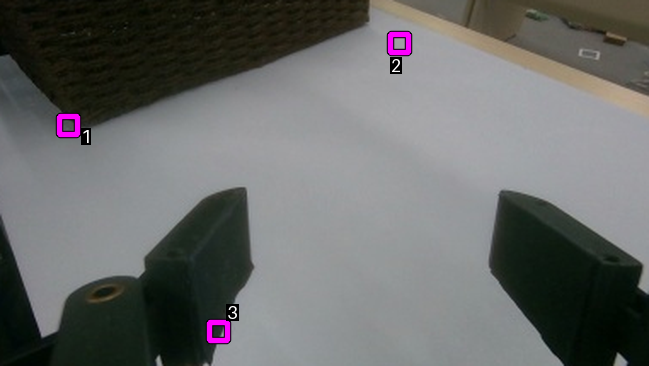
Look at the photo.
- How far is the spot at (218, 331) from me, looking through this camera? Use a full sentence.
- The distance between the lens and the spot at (218, 331) is 8.0 cm.
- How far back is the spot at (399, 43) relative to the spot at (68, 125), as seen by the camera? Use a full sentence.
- The camera's distance to the spot at (399, 43) is greater than its distance to the spot at (68, 125) by 12.4 cm.
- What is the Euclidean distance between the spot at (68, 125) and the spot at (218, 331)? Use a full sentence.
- A string stretched from the spot at (68, 125) to the spot at (218, 331) would measure 34.3 cm.
